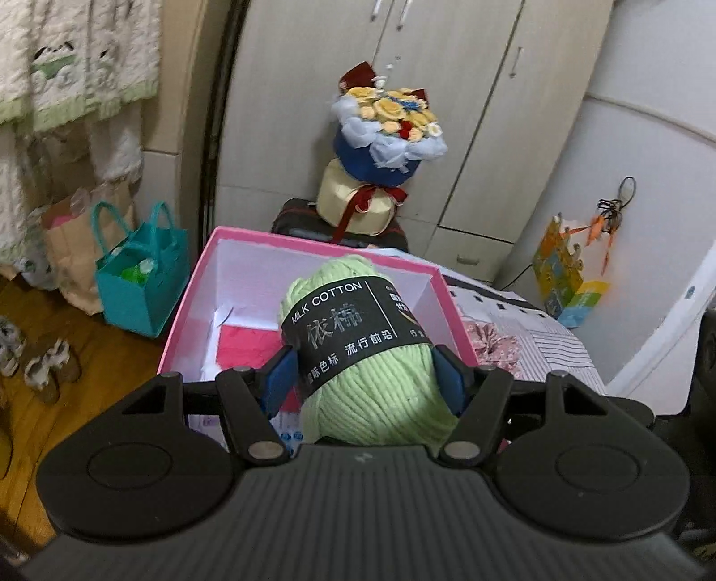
**Where along the depth axis is the spot at pixel column 295, row 48, counting from the camera?**
~27.7 inches

**How far back from the lens is the spot at pixel column 564, row 364?**
~17.7 inches

**Which one is farther, camera-wise: the spot at pixel column 387, row 386 or the spot at pixel column 215, row 214?**
the spot at pixel column 215, row 214

**Between the spot at pixel column 284, row 376 and the spot at pixel column 79, row 312, which is further from where the shot was taken?**
the spot at pixel column 79, row 312

